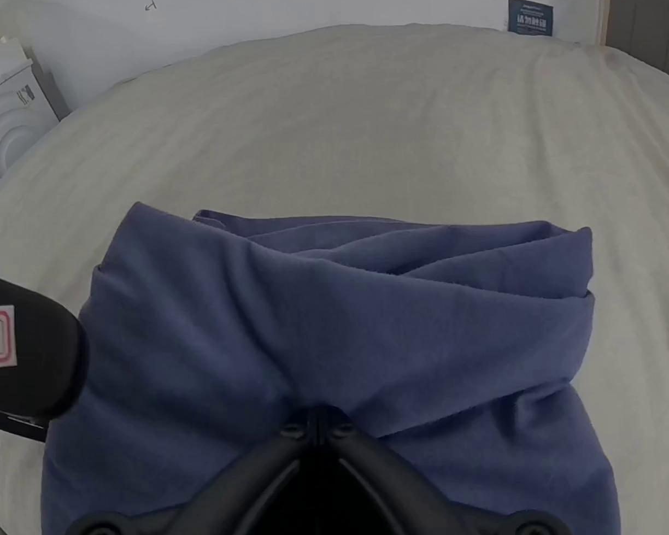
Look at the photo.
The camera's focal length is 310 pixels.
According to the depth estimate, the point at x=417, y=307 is 111 millimetres from the camera.
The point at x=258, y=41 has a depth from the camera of 764 millimetres.
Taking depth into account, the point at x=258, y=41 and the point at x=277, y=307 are 975 millimetres apart.
